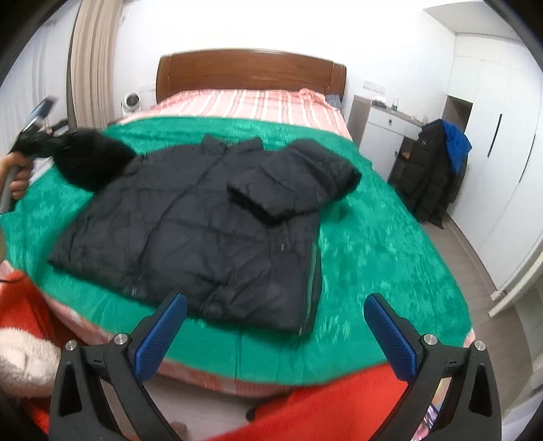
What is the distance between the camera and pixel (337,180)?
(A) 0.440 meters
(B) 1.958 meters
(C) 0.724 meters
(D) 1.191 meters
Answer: (A) 0.440 meters
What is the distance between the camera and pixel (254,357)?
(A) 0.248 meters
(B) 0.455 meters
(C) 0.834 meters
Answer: (A) 0.248 meters
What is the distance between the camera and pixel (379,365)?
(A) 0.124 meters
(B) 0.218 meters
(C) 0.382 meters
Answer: (B) 0.218 meters
